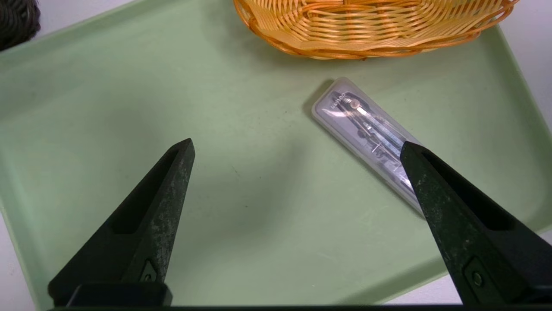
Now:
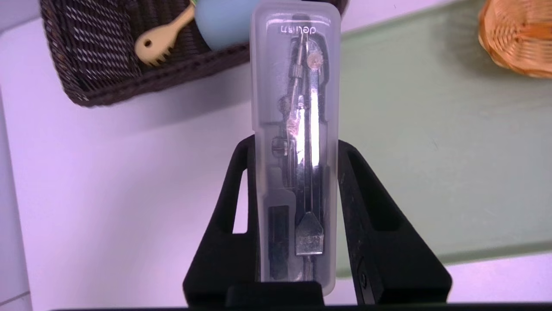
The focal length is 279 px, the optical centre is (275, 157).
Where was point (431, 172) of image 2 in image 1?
[236, 213]
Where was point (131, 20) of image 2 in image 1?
out of view
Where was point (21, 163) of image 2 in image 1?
out of view
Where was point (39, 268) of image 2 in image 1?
out of view
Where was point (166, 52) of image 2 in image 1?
out of view
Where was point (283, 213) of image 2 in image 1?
out of view
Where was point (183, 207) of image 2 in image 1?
out of view
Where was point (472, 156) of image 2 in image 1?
[285, 179]
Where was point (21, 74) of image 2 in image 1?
out of view
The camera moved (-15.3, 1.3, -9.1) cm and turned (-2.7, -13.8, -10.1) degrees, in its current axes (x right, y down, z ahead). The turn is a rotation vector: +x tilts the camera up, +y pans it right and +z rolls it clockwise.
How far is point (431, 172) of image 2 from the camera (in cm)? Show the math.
In image 1: (236, 213)
Lens distortion: small
Corrected for the turn = (236, 213) rotated by (2.7, 13.8, 10.1) degrees = (295, 197)
Shift in x = 295 - 431 = -136 px
Pixels from centre = 295 - 275 = 20 px
Depth = (focal length · move right - pixels from centre · move ahead) / shift = (279 · (-15.3) - 20 · (-9.1)) / (-136) = (-4268.7 - (-182)) / (-136) = -4086.7 / (-136) = 30.0 cm
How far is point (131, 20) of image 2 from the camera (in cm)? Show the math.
In image 1: out of view, so can't triangulate
Depth by eye ≈ 37.0 cm
